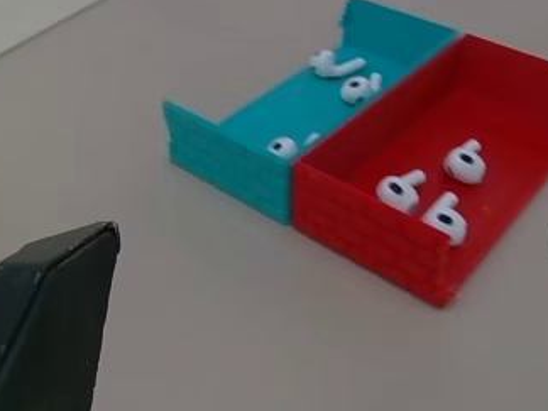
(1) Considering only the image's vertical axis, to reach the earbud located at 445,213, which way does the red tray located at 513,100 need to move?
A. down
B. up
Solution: A.
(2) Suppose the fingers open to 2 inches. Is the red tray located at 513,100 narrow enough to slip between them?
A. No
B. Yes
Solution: A.
